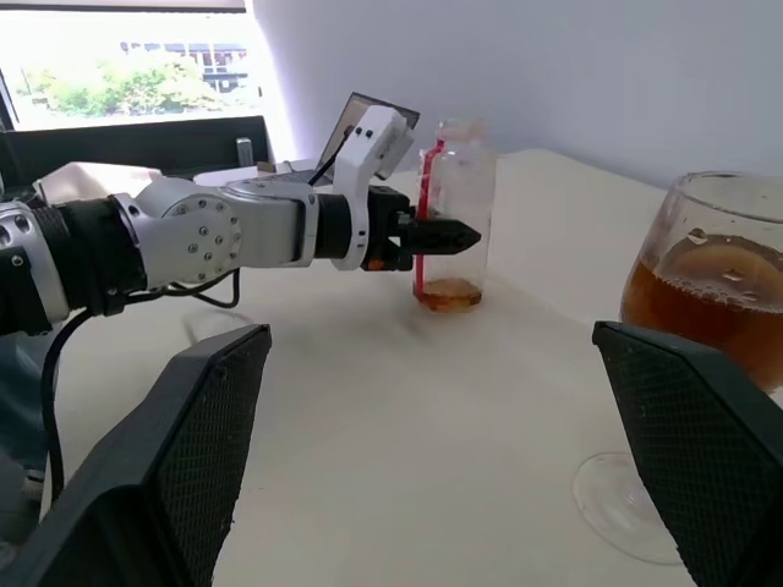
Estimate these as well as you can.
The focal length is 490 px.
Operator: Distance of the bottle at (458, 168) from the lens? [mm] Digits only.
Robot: 357
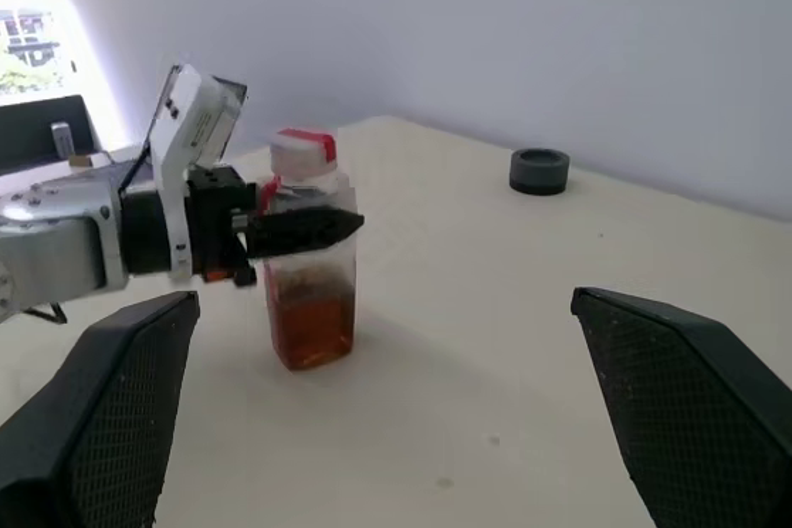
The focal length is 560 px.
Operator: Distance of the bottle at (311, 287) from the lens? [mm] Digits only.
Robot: 346
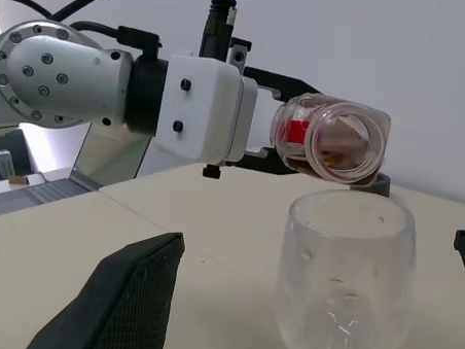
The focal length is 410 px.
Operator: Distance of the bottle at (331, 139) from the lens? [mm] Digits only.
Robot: 209
